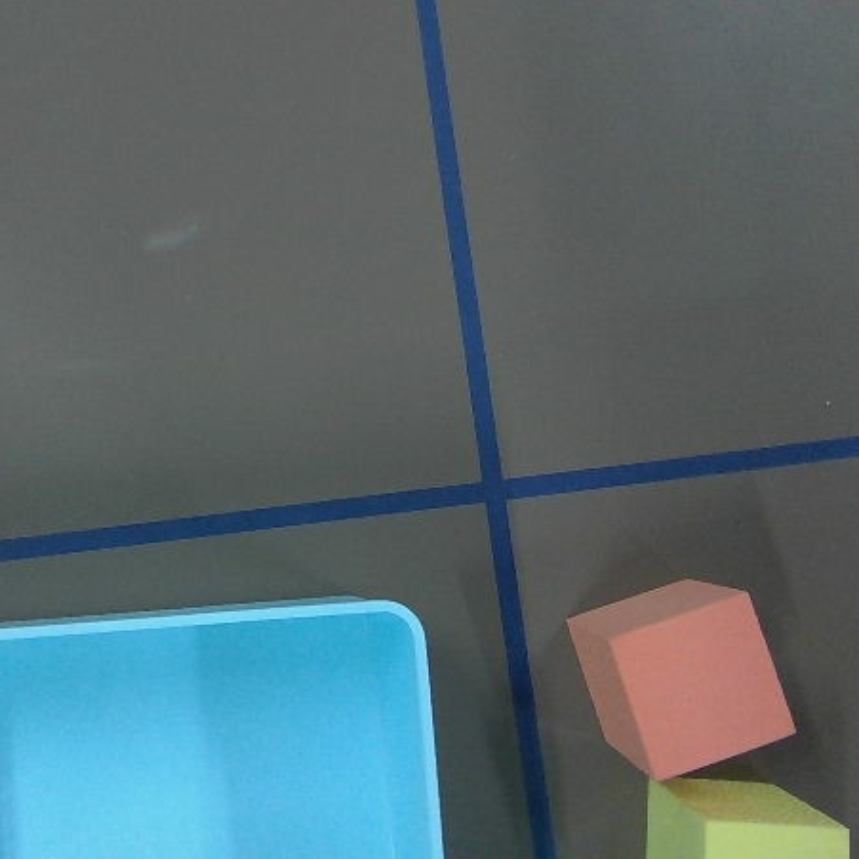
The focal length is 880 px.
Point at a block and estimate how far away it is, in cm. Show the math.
Location: (675, 658)
Endpoints: (594, 707), (766, 648)
Span in the image = sqrt((766 - 594)^2 + (707 - 648)^2) = 182 px
Actual span ≈ 8.0 cm
Depth = focal length * actual span / span in the image = 880 * 8.0 / 182 = 38.7 cm
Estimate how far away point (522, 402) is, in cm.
43.1
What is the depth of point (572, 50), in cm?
44.8
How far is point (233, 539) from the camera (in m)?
0.423
